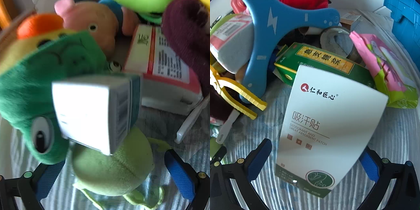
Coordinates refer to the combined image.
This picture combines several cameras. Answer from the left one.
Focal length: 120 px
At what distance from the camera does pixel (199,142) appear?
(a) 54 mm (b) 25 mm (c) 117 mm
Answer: c
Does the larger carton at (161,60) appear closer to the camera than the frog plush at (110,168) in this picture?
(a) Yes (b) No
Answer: b
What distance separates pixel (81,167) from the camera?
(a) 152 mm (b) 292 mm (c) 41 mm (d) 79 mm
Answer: d
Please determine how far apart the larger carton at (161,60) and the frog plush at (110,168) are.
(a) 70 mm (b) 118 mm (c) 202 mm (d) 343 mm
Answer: b
